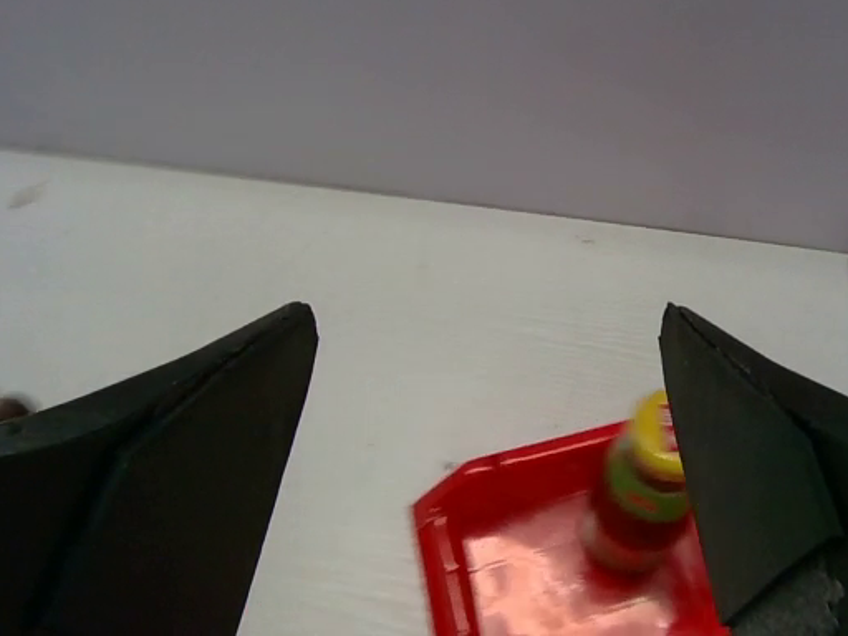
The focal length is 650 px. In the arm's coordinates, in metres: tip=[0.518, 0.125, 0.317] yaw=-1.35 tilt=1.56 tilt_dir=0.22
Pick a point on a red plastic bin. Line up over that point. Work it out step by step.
Red plastic bin: pixel (507, 568)
Spot straight below the gripper: (531, 585)
Gap right in the picture: about -0.013 m
Gap up in the picture: about 0.009 m
Picture right, in the arm's axes = (cos(yaw), sin(yaw)) = (cos(-1.35), sin(-1.35)) = (0.219, -0.976)
Picture up, in the arm's axes = (-sin(yaw), cos(yaw)) = (0.976, 0.219)
Move = gap right * picture right + gap up * picture up = -0.013 * (0.219, -0.976) + 0.009 * (0.976, 0.219) = (0.006, 0.015) m
New position = tip + move = (0.518, 0.125) + (0.006, 0.015) = (0.524, 0.140) m
Length of the move = sqrt(0.006^2 + 0.015^2) = 0.016 m
Lined up to begin with (within 0.02 m)? 0.016 < 0.02, so yes
